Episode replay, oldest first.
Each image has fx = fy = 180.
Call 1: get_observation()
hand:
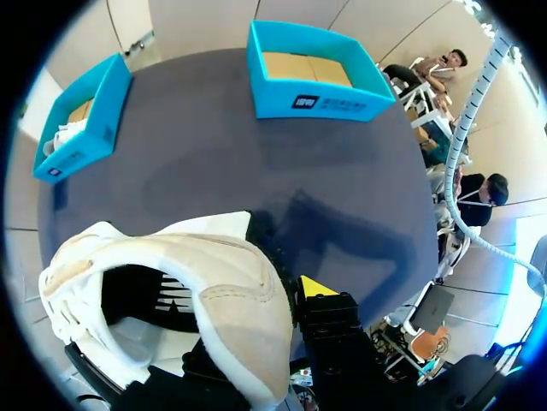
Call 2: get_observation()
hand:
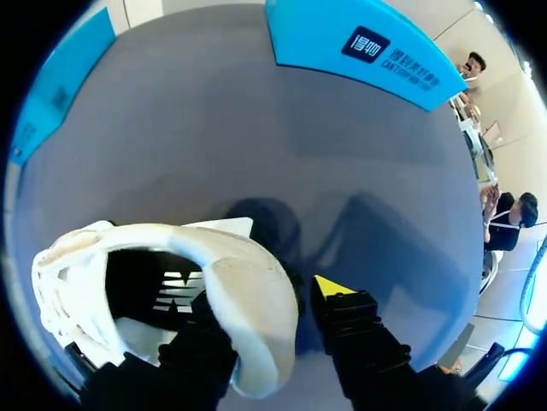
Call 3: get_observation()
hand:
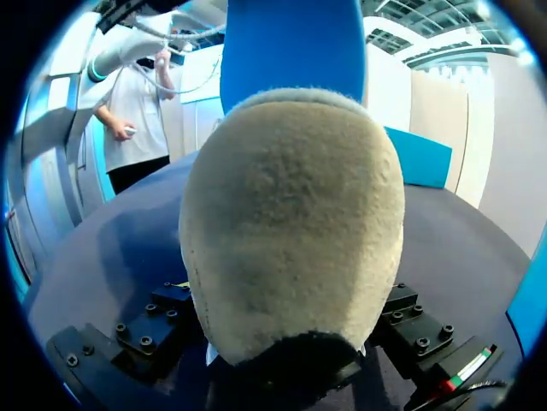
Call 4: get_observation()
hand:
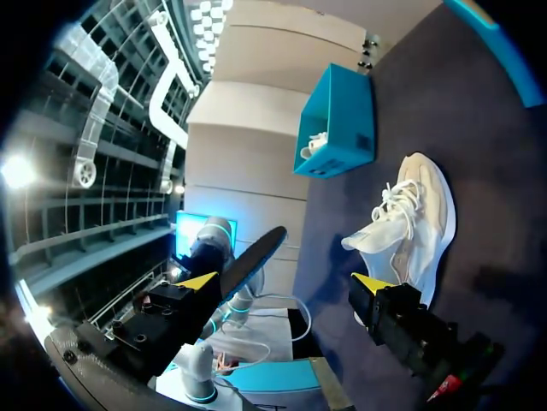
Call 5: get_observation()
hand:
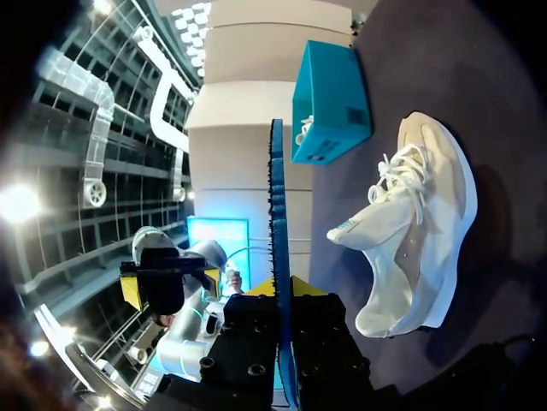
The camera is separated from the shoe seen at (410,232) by 5.2 inches.
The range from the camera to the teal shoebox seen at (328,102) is 13.1 inches.
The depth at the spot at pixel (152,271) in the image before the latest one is 207.1 inches.
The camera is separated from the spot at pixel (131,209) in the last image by 160.4 inches.
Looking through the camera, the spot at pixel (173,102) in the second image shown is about 5.8 inches away.
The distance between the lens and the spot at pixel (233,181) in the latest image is 73.6 inches.
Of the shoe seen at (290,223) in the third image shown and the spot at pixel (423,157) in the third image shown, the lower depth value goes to the shoe seen at (290,223) in the third image shown.
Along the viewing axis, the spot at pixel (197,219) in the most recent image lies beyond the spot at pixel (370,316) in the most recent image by 56.9 inches.
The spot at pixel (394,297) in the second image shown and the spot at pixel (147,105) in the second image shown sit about 15.2 inches from each other.
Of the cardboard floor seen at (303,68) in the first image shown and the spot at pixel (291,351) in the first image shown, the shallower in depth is the spot at pixel (291,351) in the first image shown.
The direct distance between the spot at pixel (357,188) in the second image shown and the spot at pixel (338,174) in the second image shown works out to 1.1 inches.
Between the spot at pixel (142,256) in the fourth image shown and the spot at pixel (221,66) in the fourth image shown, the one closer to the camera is the spot at pixel (221,66) in the fourth image shown.
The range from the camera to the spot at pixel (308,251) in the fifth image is 79.3 inches.
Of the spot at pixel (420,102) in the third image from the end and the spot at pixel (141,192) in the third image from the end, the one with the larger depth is the spot at pixel (420,102) in the third image from the end.
